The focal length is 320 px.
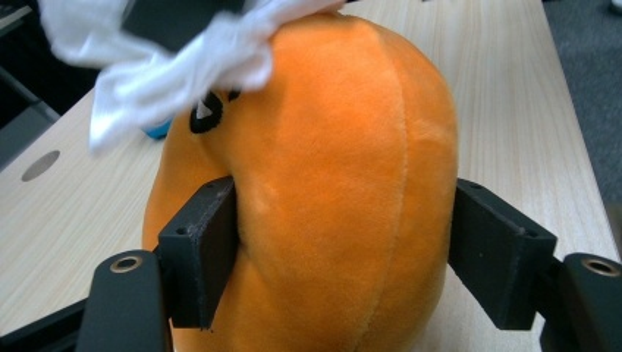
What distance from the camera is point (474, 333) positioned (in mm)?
124

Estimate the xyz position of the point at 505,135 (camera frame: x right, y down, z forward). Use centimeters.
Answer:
(10.9, -2.3, 17.8)

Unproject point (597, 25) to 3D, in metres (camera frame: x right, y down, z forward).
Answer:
(0.979, -0.514, 1.082)

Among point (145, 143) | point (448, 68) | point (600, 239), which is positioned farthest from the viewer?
point (145, 143)

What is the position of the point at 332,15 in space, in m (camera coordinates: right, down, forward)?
(0.005, -0.041, 0.080)

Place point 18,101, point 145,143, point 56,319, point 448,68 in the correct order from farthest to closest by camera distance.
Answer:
point 18,101
point 145,143
point 448,68
point 56,319

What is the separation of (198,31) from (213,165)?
0.035 metres

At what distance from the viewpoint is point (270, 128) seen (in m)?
0.075

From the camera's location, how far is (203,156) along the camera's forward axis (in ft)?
0.300

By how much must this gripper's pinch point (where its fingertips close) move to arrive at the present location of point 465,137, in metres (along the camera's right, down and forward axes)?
(0.082, -0.031, 0.074)

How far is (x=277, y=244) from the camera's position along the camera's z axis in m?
0.073

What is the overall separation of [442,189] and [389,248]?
19mm

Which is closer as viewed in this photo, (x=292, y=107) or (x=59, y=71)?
(x=292, y=107)

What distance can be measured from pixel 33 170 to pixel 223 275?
43.5cm

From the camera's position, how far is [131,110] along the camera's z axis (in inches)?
2.92

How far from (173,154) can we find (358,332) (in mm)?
74

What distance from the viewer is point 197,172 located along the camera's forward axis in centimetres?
9.3

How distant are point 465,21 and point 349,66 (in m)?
0.252

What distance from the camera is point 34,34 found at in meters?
1.546

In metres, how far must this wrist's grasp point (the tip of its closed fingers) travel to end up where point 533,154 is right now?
0.119

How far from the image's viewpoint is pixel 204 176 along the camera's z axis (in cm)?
9.2

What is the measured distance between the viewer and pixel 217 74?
0.078 m

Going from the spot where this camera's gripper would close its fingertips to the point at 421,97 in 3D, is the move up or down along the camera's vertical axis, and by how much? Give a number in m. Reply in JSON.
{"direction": "up", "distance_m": 0.025}

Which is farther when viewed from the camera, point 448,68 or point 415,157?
point 448,68

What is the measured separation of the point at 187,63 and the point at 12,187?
1.431 ft

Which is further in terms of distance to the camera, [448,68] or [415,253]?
[448,68]

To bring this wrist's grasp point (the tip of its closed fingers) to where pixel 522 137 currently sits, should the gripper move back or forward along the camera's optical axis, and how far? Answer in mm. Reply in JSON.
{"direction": "forward", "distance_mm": 60}
